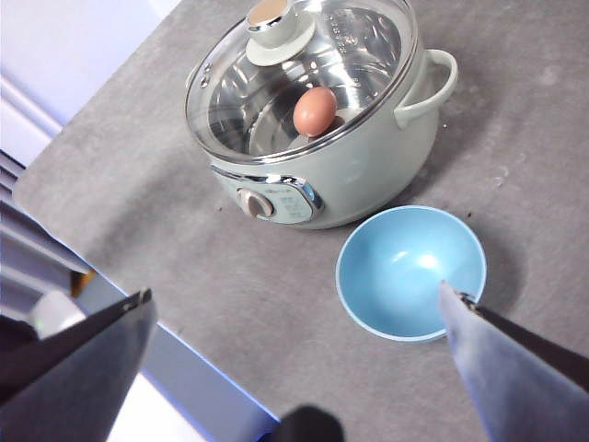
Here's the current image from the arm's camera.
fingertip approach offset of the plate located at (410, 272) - 22.3 cm.
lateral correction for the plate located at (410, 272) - Right.
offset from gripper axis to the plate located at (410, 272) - 10.1 cm right / 11.1 cm down.
